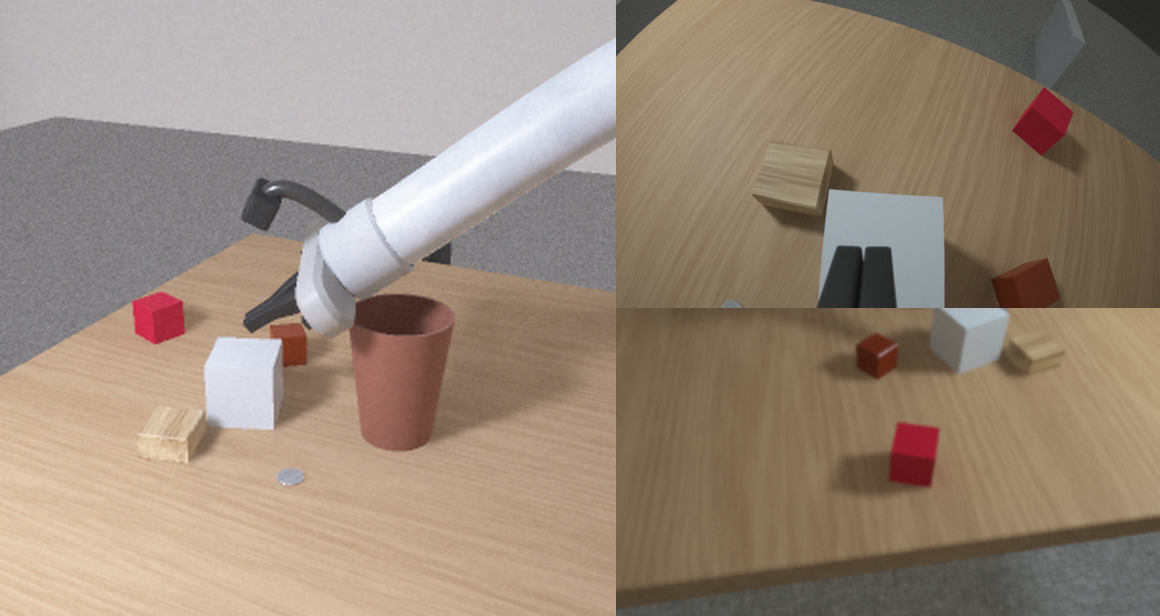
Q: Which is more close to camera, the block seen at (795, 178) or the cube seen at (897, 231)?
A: the cube
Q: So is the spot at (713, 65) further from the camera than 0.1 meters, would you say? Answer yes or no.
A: yes
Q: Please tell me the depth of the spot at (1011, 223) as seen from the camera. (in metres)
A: about 0.186 meters
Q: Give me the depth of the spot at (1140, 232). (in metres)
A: about 0.191 meters
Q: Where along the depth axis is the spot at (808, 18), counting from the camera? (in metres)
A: about 0.279 meters
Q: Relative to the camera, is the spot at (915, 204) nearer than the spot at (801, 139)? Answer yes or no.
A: yes
